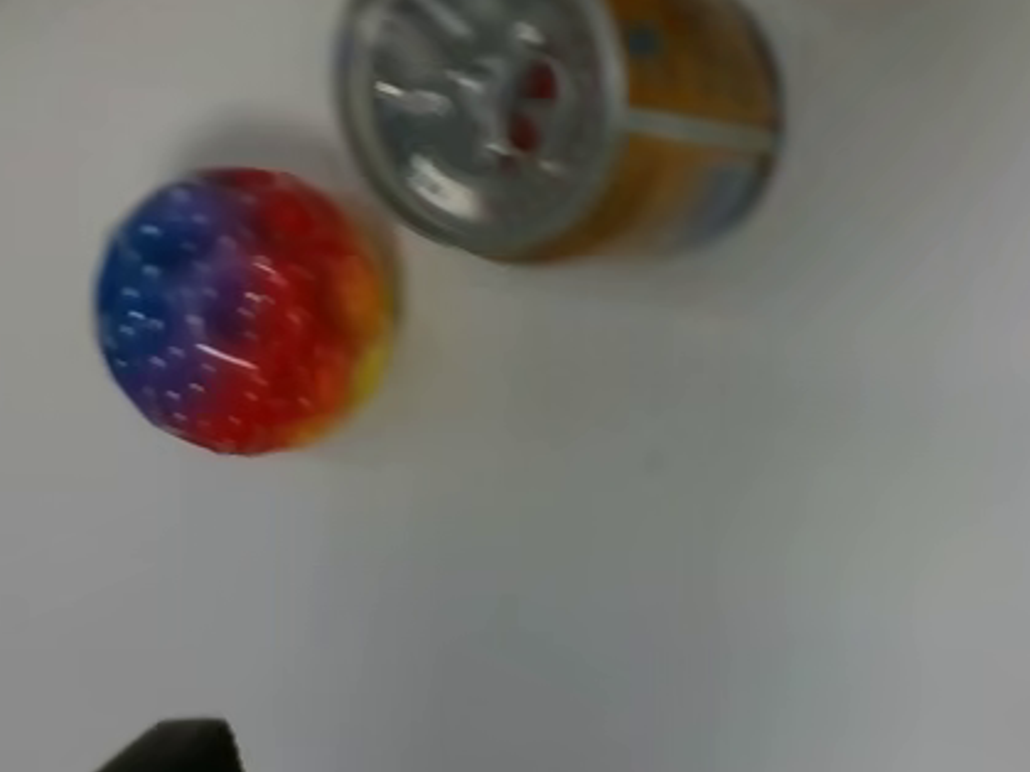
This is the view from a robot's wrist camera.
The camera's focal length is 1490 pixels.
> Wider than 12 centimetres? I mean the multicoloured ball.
no
